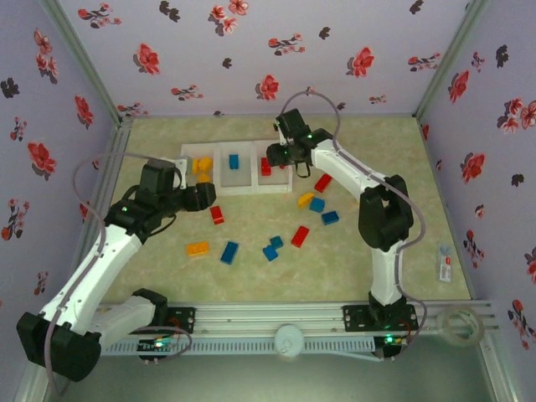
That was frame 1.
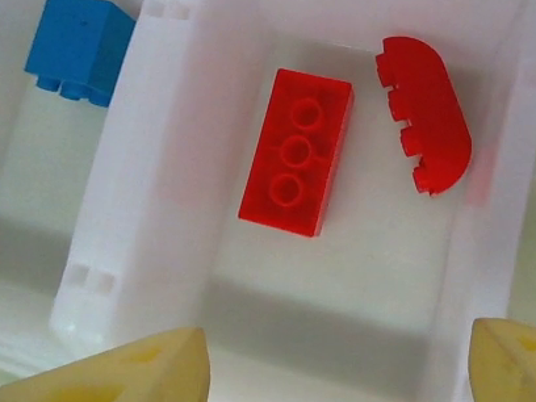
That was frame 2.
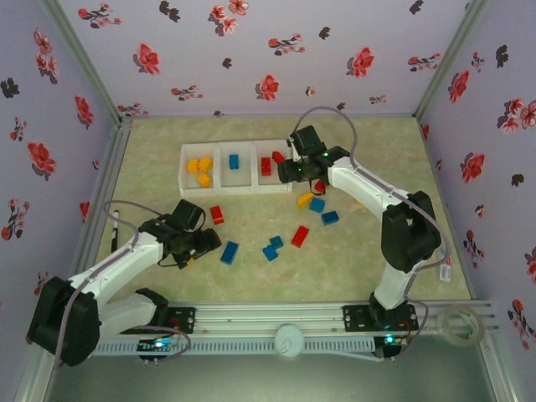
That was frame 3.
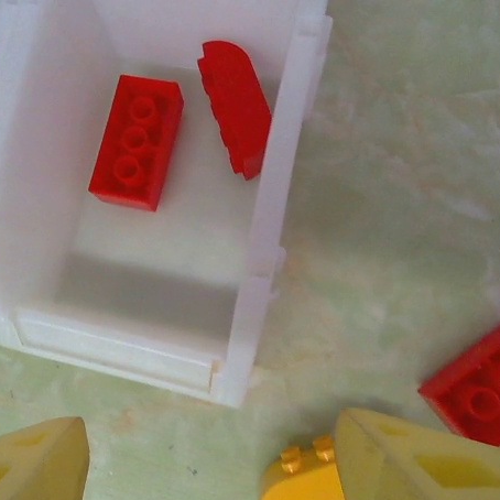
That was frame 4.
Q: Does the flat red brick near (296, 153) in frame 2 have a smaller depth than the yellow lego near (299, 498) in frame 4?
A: No.
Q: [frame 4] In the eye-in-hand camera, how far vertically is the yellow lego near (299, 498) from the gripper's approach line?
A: 9.0 centimetres down.
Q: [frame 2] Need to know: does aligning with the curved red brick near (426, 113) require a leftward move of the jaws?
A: No.
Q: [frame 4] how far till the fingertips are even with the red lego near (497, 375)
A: 7.6 centimetres.
